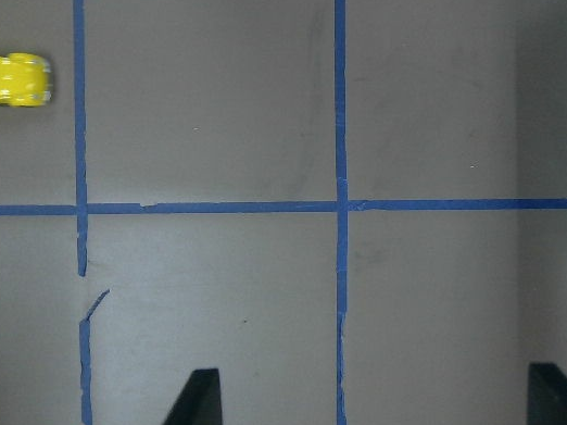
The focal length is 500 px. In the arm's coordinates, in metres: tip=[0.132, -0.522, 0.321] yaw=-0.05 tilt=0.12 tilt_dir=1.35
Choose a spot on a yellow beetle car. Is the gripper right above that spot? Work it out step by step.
Yellow beetle car: at (16, 79)
Where the gripper would land: (341, 261)
Offset right in the image ≈ -0.292 m
Offset up in the image ≈ 0.172 m
Image right, in the arm's axes = (cos(yaw), sin(yaw)) = (cos(-0.05), sin(-0.05)) = (0.999, -0.050)
Image up, in the arm's axes = (-sin(yaw), cos(yaw)) = (0.050, 0.999)
Move = offset right × image right + offset up × image up = -0.292 × (0.999, -0.050) + 0.172 × (0.050, 0.999) = (-0.283, 0.186) m
Target = tip + move = (0.132, -0.522) + (-0.283, 0.186) = (-0.151, -0.336) m
Distance to move = √((-0.283)² + 0.186²) = 0.339 m
Lined up (within 0.02 m)? 0.339 ≥ 0.02, so no
